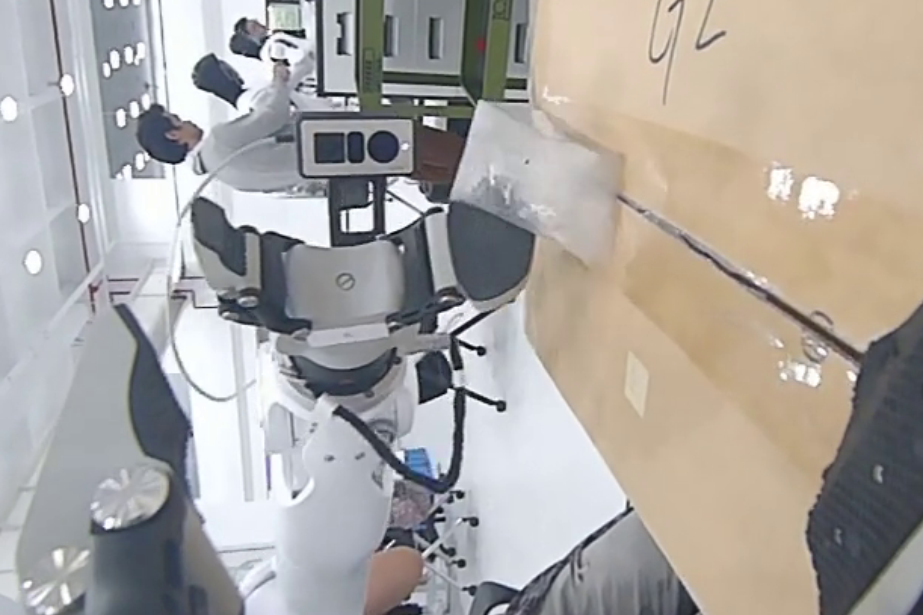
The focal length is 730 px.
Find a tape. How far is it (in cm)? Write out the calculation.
Position in the image: (547, 185)
Edges: (520, 226), (563, 136)
Size in the image = sqrt((563 - 520)^2 + (226 - 136)^2) = 100 px
Actual size: about 4.4 cm
Depth = focal length * actual size / size in the image = 730 * 4.4 / 100 = 32.1 cm
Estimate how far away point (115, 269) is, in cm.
647.6
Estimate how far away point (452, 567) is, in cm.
388.1
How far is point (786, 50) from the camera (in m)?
0.177
